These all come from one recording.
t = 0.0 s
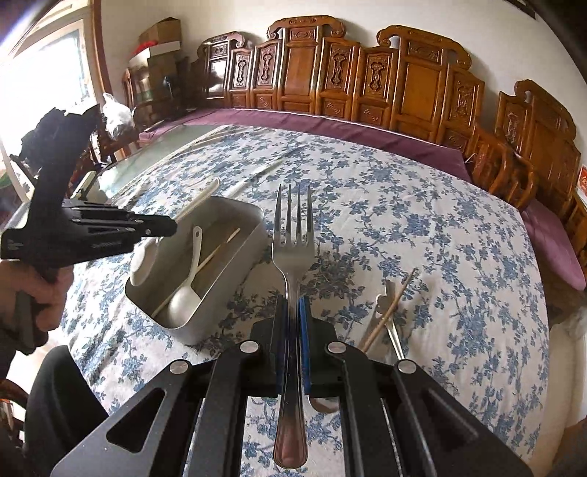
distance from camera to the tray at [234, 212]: 13.8 in
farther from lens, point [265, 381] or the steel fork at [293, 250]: The steel fork at [293, 250]
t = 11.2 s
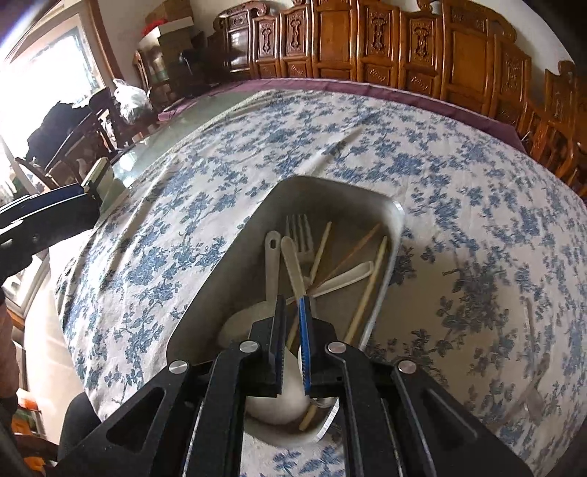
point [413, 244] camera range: 8.4 in
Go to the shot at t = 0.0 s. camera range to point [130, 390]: 7.4 in
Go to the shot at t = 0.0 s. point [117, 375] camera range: 7.8 in
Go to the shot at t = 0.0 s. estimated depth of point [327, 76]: 39.6 in
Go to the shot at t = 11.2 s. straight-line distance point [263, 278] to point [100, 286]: 10.3 in
